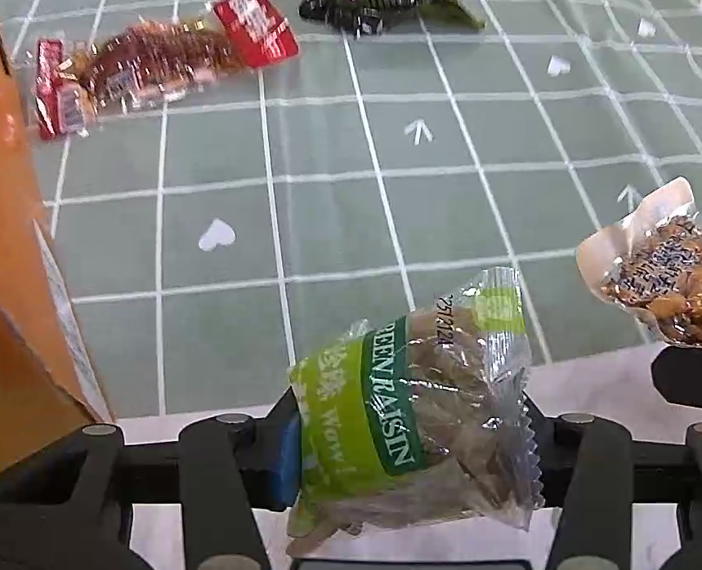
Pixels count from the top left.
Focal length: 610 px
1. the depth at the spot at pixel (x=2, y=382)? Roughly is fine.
112 millimeters
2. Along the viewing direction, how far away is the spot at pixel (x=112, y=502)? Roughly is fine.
80 millimeters
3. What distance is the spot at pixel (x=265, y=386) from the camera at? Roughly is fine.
212 millimeters
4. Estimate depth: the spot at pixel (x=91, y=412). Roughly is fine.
147 millimeters
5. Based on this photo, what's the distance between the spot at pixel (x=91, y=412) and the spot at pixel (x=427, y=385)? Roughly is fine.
88 millimeters
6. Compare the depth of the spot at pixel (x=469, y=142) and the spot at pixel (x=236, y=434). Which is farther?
the spot at pixel (x=469, y=142)
